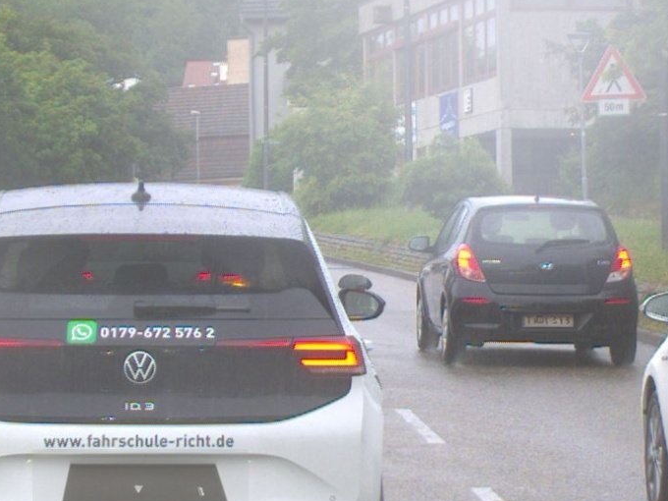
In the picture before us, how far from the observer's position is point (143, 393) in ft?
36.9

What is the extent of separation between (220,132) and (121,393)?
937mm

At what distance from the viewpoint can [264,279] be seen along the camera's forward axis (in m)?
11.4

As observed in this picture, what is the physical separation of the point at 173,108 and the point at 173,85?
0.08 m

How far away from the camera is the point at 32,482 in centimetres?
1120

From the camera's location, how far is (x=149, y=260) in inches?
446

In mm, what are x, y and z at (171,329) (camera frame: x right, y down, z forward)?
(-544, 263, 11284)

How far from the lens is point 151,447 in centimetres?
1118

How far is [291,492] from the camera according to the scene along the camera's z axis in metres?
11.2

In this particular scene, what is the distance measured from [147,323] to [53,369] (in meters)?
0.35

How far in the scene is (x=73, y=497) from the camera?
1118 centimetres

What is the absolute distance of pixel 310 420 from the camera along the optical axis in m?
11.3

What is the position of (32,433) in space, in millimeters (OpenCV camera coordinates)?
(-1006, 609, 11224)

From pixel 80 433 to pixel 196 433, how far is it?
1.28ft

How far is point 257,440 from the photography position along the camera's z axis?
440 inches

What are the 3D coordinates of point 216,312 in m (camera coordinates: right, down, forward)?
(-0.40, 0.21, 11.30)

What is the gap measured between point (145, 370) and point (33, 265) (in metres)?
0.60
